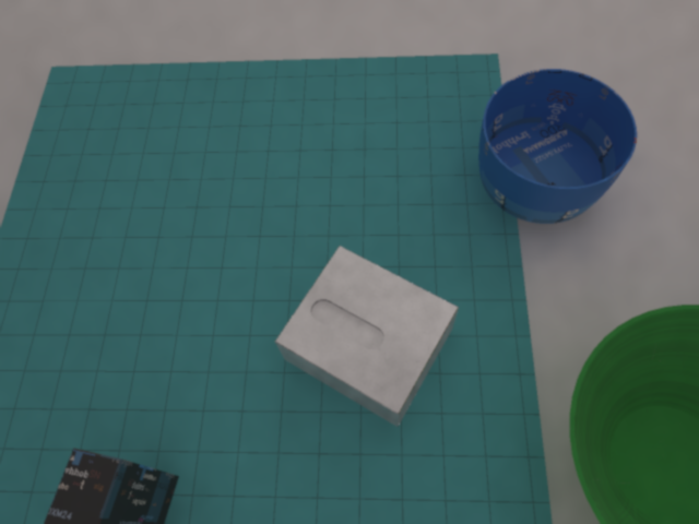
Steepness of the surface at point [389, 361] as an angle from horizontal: 0 degrees
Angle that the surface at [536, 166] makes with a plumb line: 90 degrees
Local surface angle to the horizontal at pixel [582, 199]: 87 degrees
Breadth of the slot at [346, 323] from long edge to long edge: 0.5 in
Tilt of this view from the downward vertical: 26 degrees
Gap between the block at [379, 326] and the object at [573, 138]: 3.1 in
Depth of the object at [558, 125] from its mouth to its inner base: 1.7 in
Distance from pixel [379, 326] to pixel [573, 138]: 7.4 in
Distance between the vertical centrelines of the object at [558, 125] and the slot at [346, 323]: 6.4 in
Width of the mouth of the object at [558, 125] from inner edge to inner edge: 3.2 in
